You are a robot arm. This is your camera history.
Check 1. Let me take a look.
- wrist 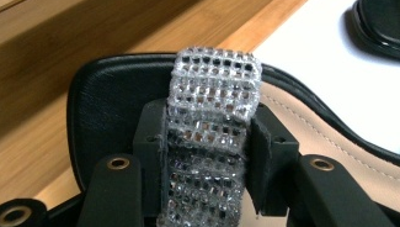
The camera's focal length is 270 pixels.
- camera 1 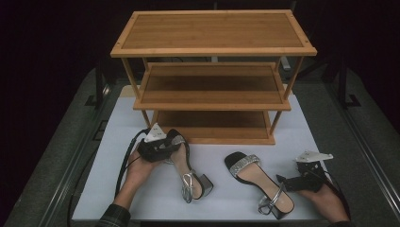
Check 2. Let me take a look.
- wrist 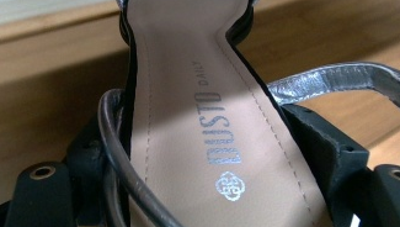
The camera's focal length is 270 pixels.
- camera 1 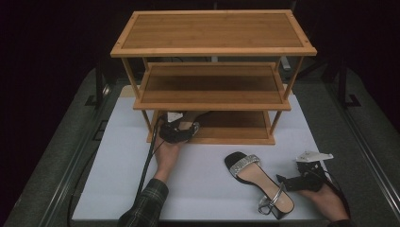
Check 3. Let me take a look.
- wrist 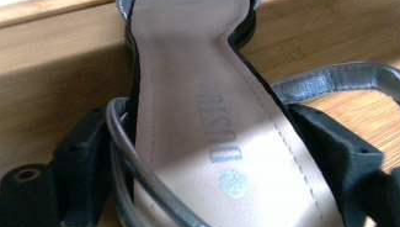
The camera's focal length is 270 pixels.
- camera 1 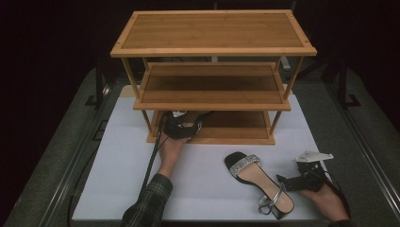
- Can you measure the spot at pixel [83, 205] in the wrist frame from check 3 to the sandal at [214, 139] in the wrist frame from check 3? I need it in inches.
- ~1.6 inches
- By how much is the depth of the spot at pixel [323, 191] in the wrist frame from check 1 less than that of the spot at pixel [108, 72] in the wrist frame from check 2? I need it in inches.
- 4.5 inches
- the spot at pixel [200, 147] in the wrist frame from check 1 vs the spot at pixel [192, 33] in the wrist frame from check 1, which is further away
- the spot at pixel [192, 33] in the wrist frame from check 1
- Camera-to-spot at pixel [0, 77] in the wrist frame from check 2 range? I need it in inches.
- ~6.7 inches
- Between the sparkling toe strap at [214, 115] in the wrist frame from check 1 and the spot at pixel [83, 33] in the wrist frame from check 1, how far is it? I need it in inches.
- ~7.0 inches
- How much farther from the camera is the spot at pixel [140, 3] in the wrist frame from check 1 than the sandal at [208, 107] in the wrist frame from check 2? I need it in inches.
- 6.1 inches
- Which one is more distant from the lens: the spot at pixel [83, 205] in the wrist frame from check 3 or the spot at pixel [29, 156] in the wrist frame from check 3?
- the spot at pixel [29, 156] in the wrist frame from check 3
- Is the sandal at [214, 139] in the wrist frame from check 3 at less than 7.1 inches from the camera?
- yep
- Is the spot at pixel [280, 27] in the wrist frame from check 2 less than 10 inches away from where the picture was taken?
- yep
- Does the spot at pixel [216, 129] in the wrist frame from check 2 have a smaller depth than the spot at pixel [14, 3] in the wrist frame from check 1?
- yep
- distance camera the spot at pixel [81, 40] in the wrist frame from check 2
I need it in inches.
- ~7.7 inches
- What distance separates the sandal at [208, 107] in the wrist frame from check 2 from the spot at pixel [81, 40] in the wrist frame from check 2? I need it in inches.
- ~6.0 inches
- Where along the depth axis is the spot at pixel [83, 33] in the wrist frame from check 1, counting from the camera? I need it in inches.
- ~8.7 inches
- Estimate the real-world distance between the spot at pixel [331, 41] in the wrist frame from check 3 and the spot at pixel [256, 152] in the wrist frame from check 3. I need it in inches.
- ~5.5 inches
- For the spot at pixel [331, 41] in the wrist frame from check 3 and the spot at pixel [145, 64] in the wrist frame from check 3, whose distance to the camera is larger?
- the spot at pixel [331, 41] in the wrist frame from check 3
